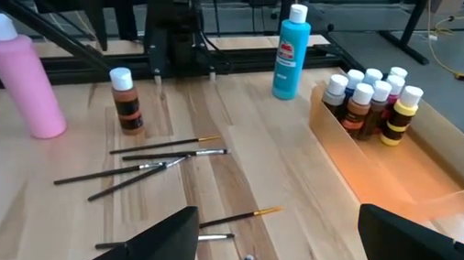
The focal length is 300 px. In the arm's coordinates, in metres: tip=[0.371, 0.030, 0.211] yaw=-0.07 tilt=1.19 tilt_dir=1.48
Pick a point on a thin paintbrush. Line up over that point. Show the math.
Thin paintbrush: pixel (215, 136)
Spot straight below the gripper: below the picture
Offset right in the picture: about -0.069 m
Offset up in the picture: about 0.314 m
Picture right, in the arm's axes = (cos(yaw), sin(yaw)) = (cos(-0.07), sin(-0.07)) = (0.998, -0.070)
Picture up, in the arm's axes = (-sin(yaw), cos(yaw)) = (0.070, 0.998)
Move = offset right * picture right + offset up * picture up = -0.069 * (0.998, -0.070) + 0.314 * (0.070, 0.998) = (-0.047, 0.318) m
New position = tip + move = (0.371, 0.030) + (-0.047, 0.318) = (0.324, 0.348) m
Distance to move = sqrt((-0.047)^2 + 0.318^2) = 0.321 m
Lined up already (within 0.02 m)? 0.321 >= 0.02, so no
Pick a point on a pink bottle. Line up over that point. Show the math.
Pink bottle: pixel (8, 47)
Spot straight below the gripper: below the picture
Offset right in the picture: about -0.300 m
Offset up in the picture: about 0.280 m
Picture right, in the arm's axes = (cos(yaw), sin(yaw)) = (cos(-0.07), sin(-0.07)) = (0.998, -0.070)
Picture up, in the arm's axes = (-sin(yaw), cos(yaw)) = (0.070, 0.998)
Move = offset right * picture right + offset up * picture up = -0.300 * (0.998, -0.070) + 0.280 * (0.070, 0.998) = (-0.280, 0.300) m
New position = tip + move = (0.371, 0.030) + (-0.280, 0.300) = (0.091, 0.330) m
Distance to move = sqrt((-0.280)^2 + 0.300^2) = 0.410 m
Lined up already (within 0.02 m)? 0.410 >= 0.02, so no
